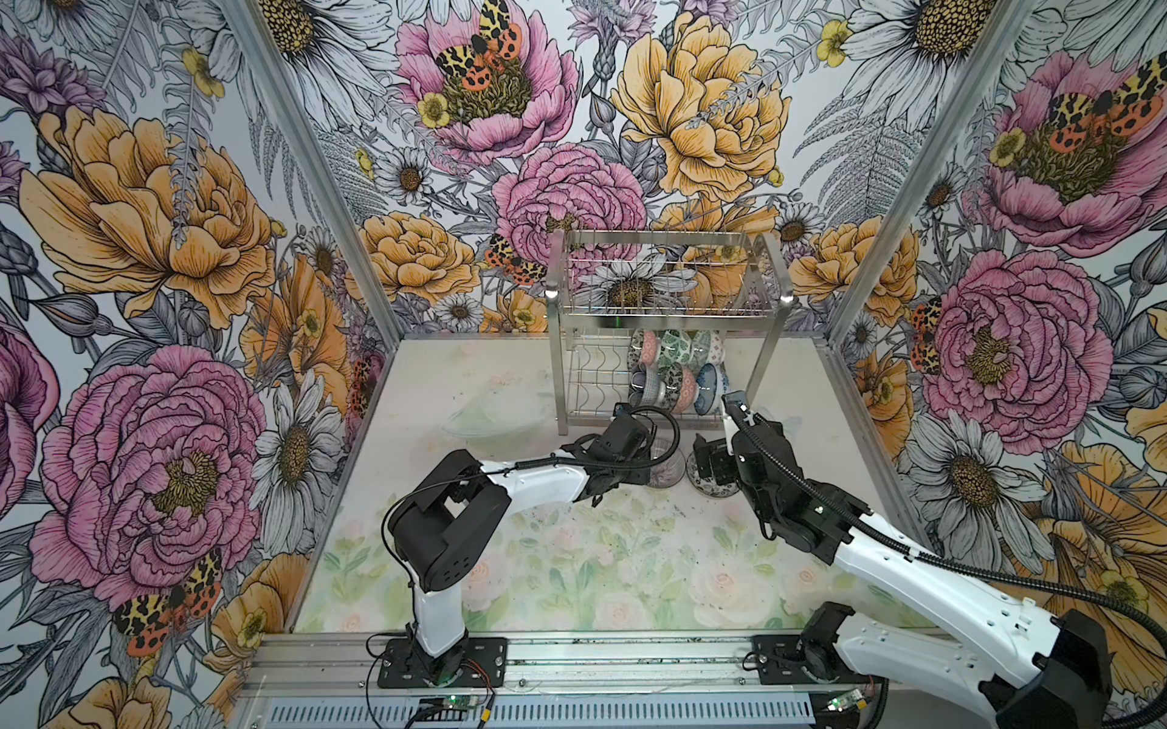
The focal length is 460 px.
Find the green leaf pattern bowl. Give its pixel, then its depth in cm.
(674, 343), 112.8 cm
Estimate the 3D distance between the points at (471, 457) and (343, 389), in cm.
65.2
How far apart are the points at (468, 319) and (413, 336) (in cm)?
16.8
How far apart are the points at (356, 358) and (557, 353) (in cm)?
53.9
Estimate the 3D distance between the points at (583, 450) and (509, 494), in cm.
22.2
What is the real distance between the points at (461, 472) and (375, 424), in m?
0.647
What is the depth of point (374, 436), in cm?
102.8
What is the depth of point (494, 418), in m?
1.049
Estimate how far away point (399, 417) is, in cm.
107.4
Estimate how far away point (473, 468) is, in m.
0.527
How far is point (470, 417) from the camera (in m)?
1.066
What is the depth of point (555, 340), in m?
0.820
